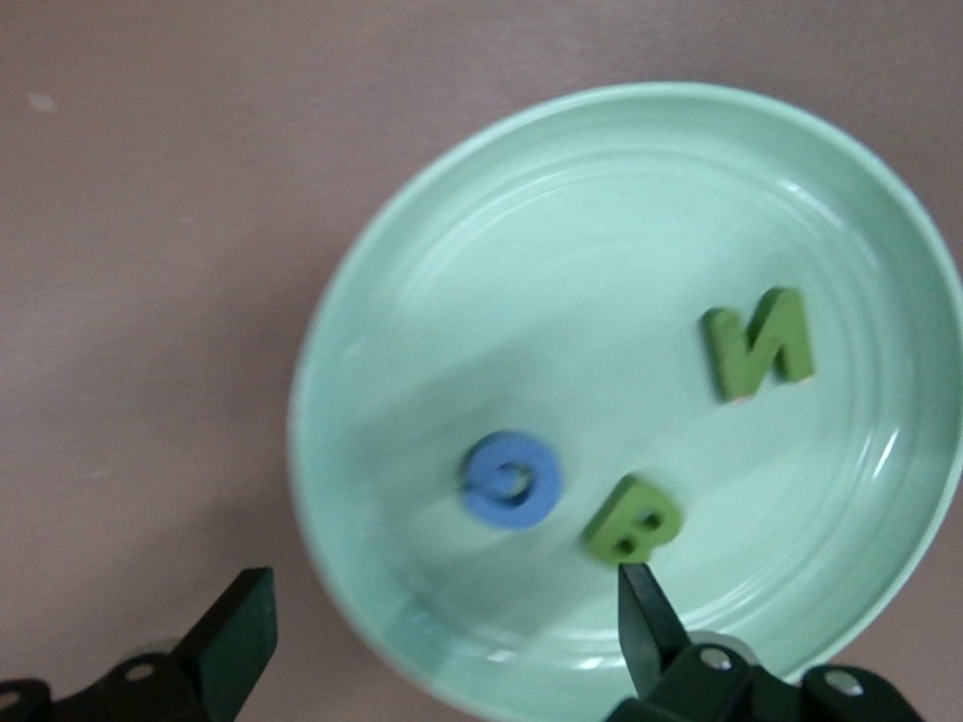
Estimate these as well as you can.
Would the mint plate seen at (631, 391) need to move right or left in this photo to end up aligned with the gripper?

Left

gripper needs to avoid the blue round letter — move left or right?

Left

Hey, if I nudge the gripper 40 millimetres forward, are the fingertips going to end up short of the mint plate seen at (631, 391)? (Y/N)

N

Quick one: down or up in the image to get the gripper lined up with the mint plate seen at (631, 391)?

Up

